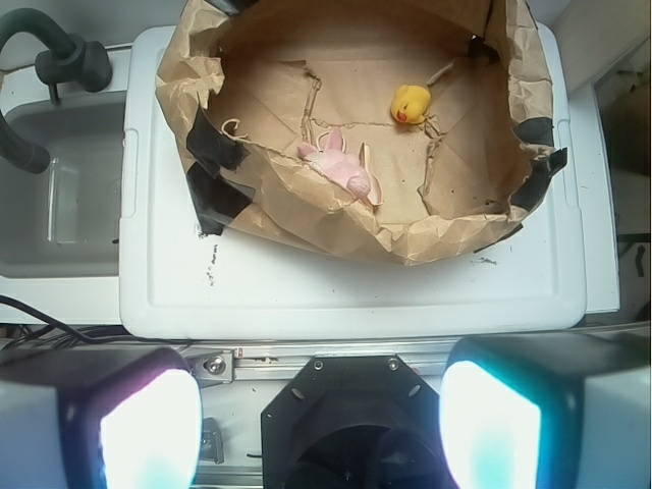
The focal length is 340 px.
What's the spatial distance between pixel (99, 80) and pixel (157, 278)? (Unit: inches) Close to 8.0 inches.
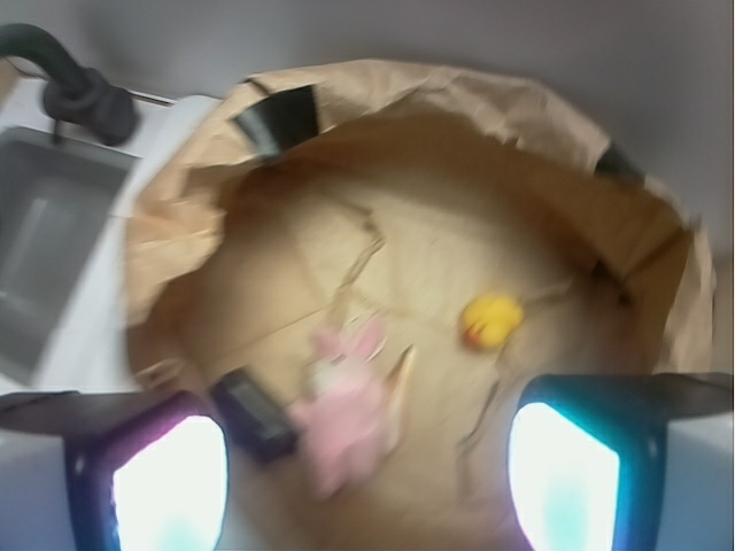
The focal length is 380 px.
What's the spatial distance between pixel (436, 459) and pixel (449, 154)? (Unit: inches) Close to 7.3 inches.
